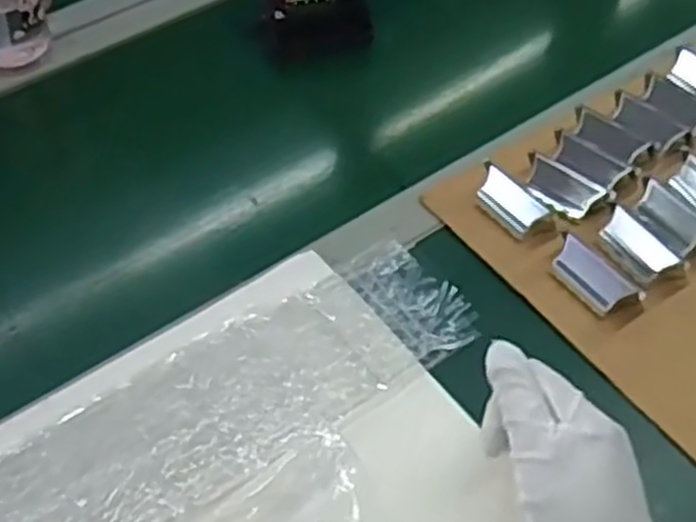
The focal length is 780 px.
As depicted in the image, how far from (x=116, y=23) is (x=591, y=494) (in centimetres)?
58.0

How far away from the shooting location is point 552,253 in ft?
1.81

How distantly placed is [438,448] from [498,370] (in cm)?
8.7

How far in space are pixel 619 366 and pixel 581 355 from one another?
0.02 metres

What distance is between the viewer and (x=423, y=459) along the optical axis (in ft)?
1.54

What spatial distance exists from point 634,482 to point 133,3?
594mm

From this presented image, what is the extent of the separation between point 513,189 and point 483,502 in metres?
0.23

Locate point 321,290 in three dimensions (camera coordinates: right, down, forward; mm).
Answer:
(-20, 20, 523)

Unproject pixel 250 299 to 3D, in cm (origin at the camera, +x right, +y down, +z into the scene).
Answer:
(-6.7, 2.5, 51.8)

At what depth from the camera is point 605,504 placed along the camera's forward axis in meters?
0.38

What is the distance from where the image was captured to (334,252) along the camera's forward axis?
55.8 centimetres

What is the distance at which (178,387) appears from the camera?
47.3 cm

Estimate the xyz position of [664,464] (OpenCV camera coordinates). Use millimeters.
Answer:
(176, 115, 480)

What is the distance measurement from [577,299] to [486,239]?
7.1cm

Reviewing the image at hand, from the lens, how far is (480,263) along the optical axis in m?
0.55

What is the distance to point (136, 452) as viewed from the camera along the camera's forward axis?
44.9 cm

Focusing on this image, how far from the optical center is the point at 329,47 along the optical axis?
76.7 cm

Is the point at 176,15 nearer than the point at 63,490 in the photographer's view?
No

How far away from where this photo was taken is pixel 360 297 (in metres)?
0.53
